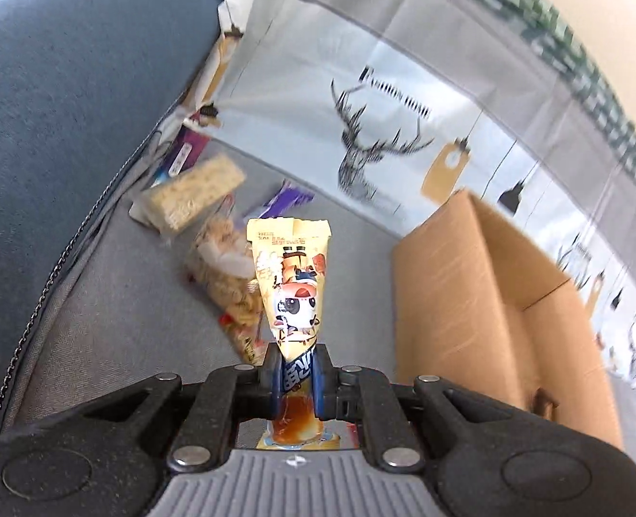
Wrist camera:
**The spot at pixel 378,318 farther than the spot at pixel 51,179 by?**
Roughly 24.0 cm.

**Next: the yellow packet at 291,291 or the white cloth at 380,103, which is closer to the camera?**
The yellow packet.

**Is the spot at pixel 289,318 nearer to the camera than the spot at pixel 94,300, or the other way round?**
The spot at pixel 289,318.

**What's the z-distance of the grey cushion at 127,310 from the camera?**
Roughly 23.5 cm.

**how far away is the spot at pixel 122,318 from the camera in this shot**
Roughly 22.9 cm.

**Does the spot at pixel 113,266 lie farther from the camera than the spot at pixel 195,5? Return a boolean.**
False

